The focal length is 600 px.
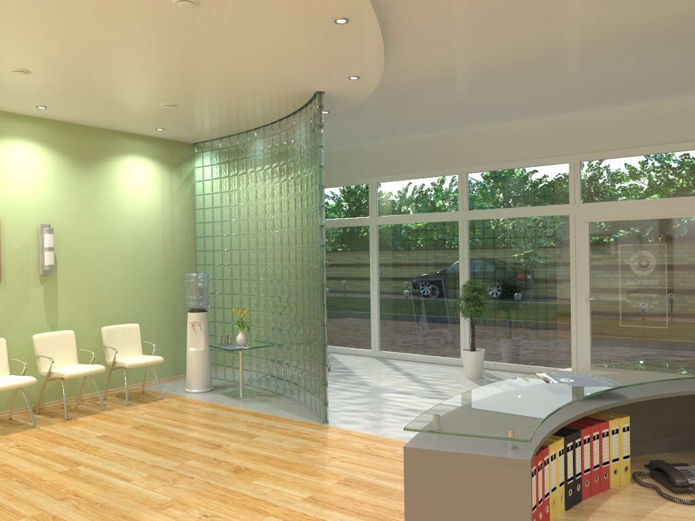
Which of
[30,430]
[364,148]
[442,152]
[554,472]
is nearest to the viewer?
[554,472]

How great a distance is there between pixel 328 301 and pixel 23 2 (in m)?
7.41

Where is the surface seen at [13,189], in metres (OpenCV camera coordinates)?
(-3.71, -0.79, 6.69)

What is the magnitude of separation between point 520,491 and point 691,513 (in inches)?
36.2

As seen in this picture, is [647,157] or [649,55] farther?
[647,157]

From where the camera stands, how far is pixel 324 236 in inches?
239

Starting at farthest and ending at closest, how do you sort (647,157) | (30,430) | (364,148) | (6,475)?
(364,148) → (647,157) → (30,430) → (6,475)

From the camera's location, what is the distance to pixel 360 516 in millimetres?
3910

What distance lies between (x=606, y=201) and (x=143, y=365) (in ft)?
20.2

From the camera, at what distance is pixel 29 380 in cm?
611

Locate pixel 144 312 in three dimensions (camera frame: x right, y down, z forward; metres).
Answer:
(-2.71, 0.69, 8.01)

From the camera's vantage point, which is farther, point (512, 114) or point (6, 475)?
point (512, 114)

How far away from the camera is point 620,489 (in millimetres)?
2490

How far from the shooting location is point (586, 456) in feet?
7.85

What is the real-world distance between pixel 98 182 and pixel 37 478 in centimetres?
395

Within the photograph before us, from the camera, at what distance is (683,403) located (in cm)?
295

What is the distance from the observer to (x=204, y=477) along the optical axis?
4644 millimetres

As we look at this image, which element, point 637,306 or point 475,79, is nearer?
point 475,79

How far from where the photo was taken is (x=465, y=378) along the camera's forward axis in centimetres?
817

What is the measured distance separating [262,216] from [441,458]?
238 inches

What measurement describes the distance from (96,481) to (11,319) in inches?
115

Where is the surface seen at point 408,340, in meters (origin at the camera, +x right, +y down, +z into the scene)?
(0.99, 1.29, 9.67)

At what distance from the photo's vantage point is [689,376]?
266cm
